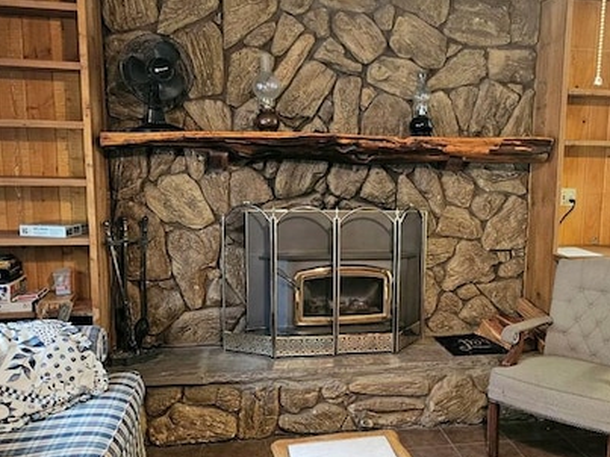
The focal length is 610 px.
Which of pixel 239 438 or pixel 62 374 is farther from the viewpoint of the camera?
pixel 239 438

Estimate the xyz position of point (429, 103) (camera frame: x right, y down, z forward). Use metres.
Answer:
(0.71, -0.71, 3.45)

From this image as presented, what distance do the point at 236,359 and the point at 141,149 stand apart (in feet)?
3.98

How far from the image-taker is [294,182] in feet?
11.3

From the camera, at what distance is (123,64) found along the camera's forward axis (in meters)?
3.17

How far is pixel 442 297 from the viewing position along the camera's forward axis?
3557mm

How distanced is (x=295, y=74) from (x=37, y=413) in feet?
6.91

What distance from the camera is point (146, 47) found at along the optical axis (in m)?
3.18

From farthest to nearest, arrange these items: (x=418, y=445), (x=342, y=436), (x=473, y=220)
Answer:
(x=473, y=220)
(x=418, y=445)
(x=342, y=436)

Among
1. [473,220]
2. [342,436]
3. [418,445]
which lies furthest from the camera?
[473,220]

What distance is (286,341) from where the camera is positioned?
323cm

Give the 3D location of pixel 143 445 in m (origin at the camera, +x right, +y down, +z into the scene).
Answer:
(-0.69, 0.94, 2.68)

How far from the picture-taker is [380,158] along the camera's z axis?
10.8 feet

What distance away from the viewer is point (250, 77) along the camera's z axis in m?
3.38

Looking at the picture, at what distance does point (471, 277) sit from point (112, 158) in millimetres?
2105

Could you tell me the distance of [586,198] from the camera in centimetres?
362

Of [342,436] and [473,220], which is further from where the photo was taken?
[473,220]

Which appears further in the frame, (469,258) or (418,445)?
(469,258)

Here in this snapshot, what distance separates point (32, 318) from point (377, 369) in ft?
5.48

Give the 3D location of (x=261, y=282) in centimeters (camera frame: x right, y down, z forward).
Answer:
(-23, 29, 331)

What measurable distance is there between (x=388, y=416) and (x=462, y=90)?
1891 millimetres

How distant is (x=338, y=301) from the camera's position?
3.26 metres

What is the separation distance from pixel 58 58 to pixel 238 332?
165 centimetres
